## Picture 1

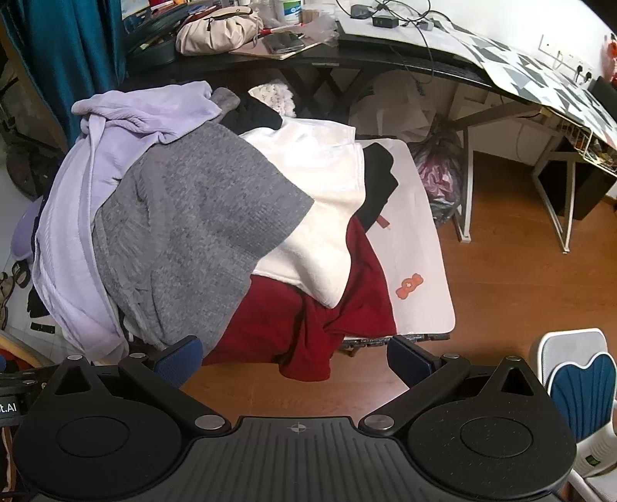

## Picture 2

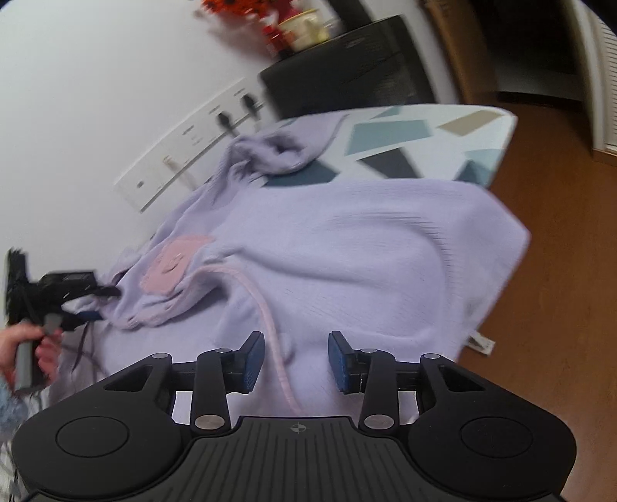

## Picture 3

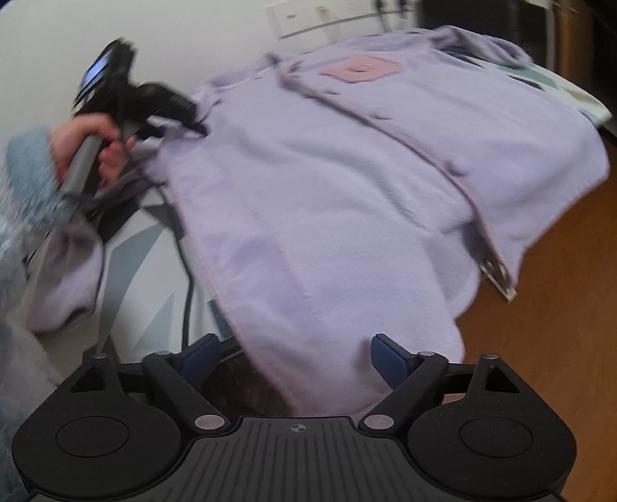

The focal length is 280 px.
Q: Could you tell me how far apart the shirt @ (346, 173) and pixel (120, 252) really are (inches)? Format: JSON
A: {"result_in": 10.6}
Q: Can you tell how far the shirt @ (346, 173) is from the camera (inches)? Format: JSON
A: {"result_in": 9.7}
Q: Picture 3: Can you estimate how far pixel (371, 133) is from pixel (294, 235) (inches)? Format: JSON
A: {"result_in": 5.9}
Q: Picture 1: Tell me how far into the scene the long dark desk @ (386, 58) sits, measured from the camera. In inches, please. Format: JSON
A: {"result_in": 20.2}
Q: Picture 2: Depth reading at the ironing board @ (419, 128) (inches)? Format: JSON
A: {"result_in": 13.5}
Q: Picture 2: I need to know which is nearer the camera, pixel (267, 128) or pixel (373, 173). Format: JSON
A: {"result": "pixel (373, 173)"}
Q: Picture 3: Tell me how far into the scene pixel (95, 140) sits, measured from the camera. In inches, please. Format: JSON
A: {"result_in": 8.3}
